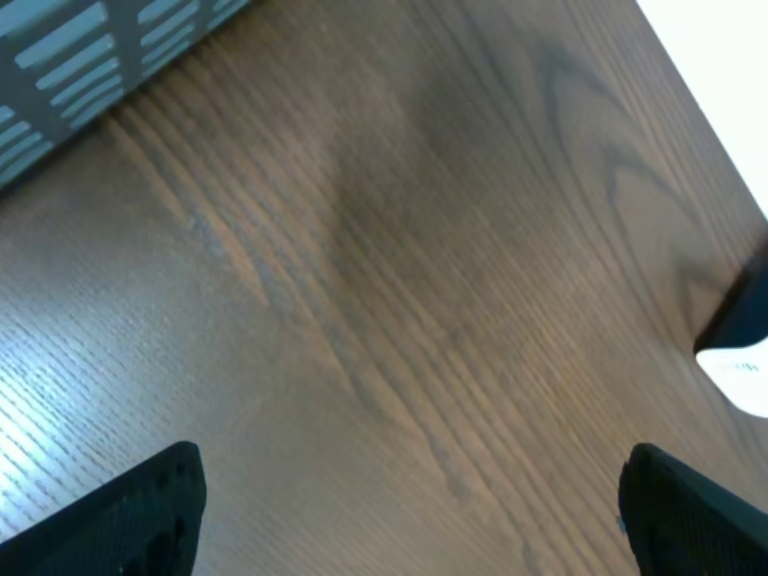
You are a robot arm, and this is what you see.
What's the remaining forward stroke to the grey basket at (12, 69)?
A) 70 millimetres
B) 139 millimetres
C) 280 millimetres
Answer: A)
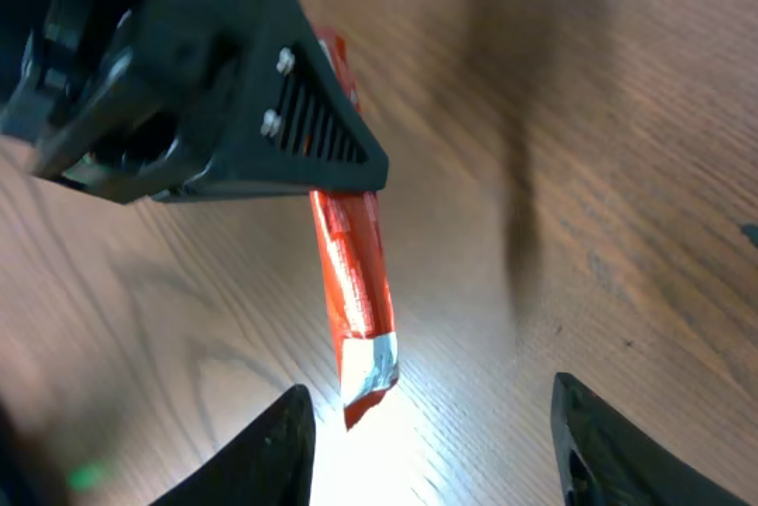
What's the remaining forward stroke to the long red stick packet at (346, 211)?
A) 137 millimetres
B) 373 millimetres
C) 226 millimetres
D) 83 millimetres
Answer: D)
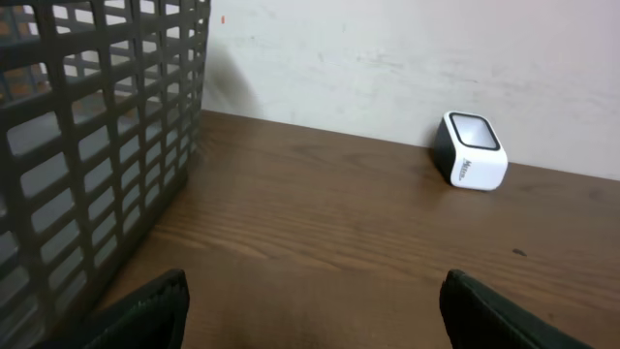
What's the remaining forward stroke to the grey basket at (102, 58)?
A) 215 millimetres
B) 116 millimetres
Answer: B)
